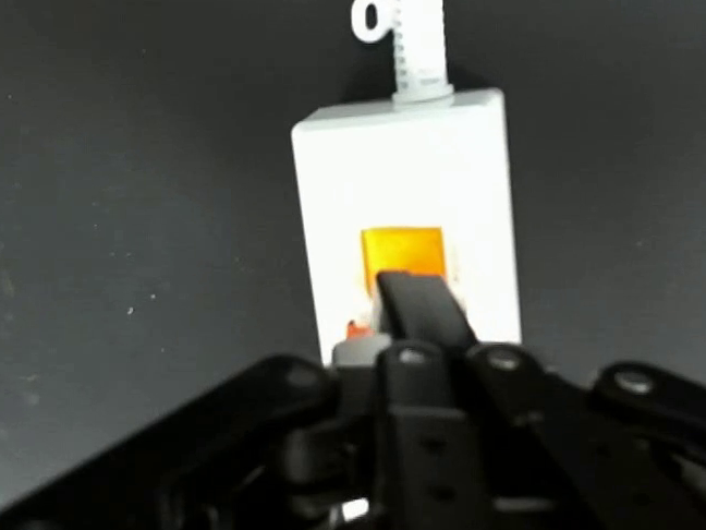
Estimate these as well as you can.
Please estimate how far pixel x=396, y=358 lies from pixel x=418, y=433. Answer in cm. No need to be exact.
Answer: 3 cm
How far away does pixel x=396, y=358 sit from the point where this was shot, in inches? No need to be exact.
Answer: 5 in
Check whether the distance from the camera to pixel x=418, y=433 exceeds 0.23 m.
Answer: nope
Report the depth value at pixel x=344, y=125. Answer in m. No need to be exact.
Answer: 0.20 m
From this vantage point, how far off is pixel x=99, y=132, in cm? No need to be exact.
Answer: 26 cm
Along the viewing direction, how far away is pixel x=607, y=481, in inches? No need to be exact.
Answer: 4 in
